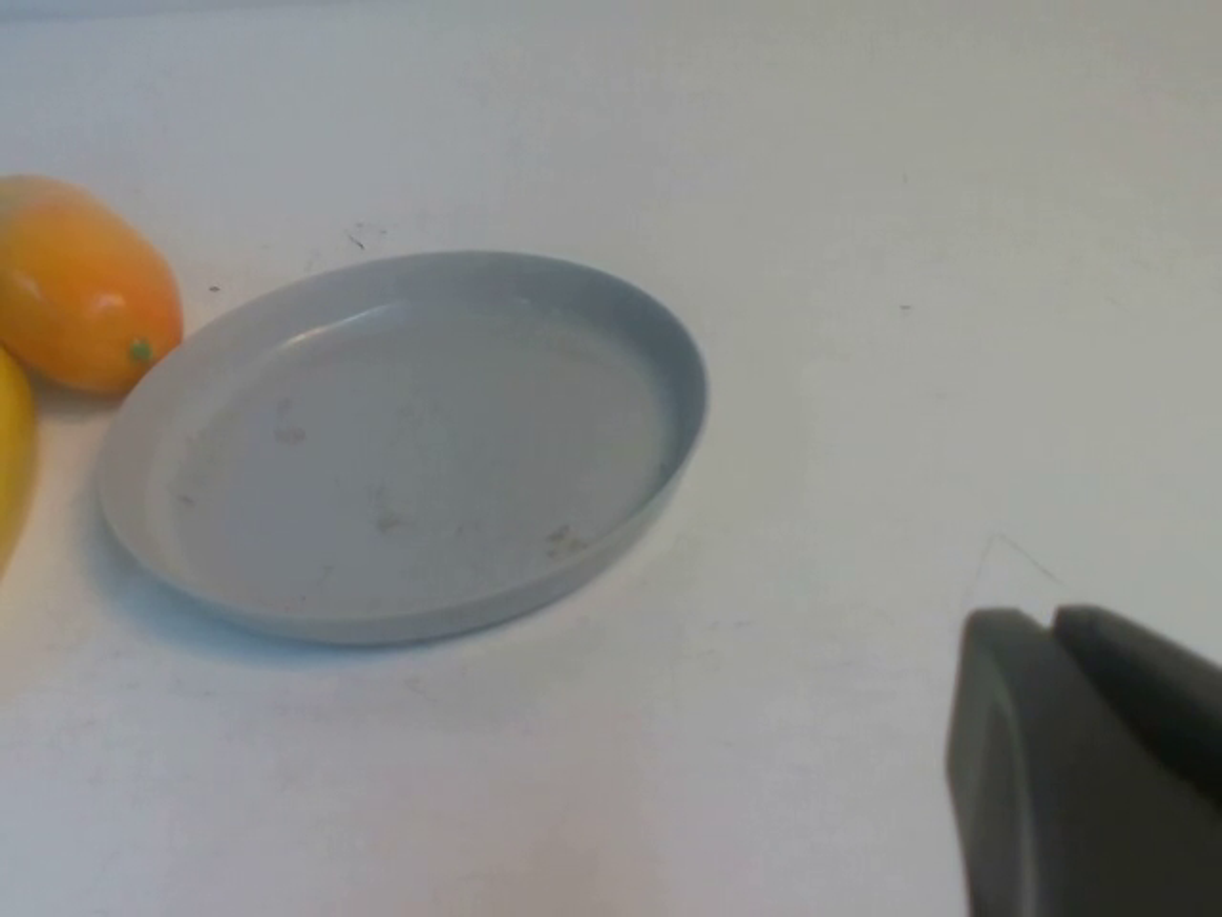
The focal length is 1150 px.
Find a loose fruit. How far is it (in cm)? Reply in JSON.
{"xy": [77, 289], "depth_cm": 40.1}
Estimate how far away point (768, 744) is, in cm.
29.2
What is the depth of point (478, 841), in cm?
27.8
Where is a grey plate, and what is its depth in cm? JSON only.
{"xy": [631, 365], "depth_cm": 41.2}
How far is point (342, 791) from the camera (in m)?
0.292
